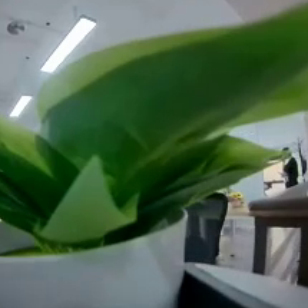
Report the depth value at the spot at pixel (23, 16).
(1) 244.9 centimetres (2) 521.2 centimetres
1

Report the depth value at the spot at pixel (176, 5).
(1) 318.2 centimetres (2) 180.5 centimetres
1

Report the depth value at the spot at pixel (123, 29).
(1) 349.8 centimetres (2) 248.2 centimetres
1

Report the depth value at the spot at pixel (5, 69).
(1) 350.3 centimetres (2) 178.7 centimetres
1

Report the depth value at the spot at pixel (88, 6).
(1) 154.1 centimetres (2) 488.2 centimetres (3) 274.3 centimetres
3

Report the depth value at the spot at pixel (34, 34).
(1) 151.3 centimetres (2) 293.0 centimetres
2

